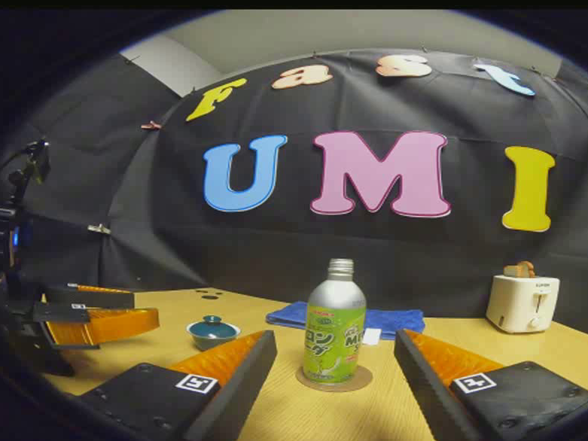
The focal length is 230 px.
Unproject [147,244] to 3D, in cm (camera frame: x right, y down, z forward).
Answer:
(-54.5, 6.5, 68.4)

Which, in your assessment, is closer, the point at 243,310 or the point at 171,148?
the point at 243,310

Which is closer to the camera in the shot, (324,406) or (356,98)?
(324,406)

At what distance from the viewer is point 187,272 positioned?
2.455 ft

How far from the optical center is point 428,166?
1.627 ft

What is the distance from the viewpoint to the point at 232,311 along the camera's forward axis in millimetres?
525

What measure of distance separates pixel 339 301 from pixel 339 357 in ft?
0.246

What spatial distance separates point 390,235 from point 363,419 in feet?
1.555

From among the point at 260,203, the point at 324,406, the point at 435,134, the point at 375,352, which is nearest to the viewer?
the point at 324,406

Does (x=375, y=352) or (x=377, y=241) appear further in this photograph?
(x=377, y=241)

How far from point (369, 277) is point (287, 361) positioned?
0.347 m

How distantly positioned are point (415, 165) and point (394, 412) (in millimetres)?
583

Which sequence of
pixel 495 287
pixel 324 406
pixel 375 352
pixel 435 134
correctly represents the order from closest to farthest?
pixel 324 406
pixel 375 352
pixel 495 287
pixel 435 134

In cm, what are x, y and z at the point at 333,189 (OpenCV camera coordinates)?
(9.9, -9.4, 58.8)

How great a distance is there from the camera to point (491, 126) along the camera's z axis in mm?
420

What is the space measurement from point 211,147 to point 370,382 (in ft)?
2.925

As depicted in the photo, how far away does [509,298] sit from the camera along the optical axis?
0.971ft

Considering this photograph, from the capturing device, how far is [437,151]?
0.489 m

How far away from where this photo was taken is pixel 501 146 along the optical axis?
1.343ft

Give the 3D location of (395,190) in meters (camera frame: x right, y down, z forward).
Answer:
(0.249, -0.093, 0.531)

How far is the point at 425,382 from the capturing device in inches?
2.42

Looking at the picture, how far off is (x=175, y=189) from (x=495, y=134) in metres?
1.072

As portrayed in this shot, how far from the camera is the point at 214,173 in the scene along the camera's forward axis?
75.3 centimetres
